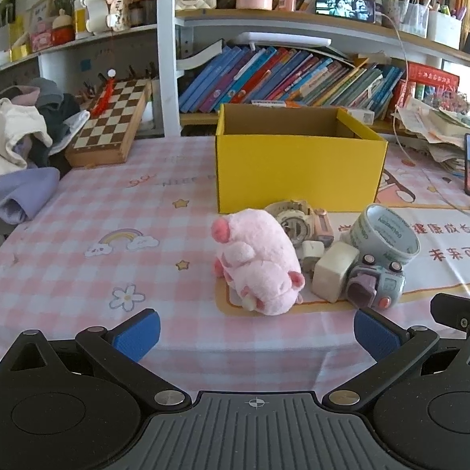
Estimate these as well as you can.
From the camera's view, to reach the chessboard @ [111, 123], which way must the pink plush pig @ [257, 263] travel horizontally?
left

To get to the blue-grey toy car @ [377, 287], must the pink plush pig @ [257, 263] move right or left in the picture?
right

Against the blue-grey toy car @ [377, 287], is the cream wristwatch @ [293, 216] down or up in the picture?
up

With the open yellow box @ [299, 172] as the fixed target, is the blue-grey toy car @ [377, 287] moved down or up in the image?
up

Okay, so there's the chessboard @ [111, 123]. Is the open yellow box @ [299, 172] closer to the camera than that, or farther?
closer

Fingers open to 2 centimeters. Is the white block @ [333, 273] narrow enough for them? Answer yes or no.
no

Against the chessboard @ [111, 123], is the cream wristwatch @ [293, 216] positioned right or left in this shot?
right

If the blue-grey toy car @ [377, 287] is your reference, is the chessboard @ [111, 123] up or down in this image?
up

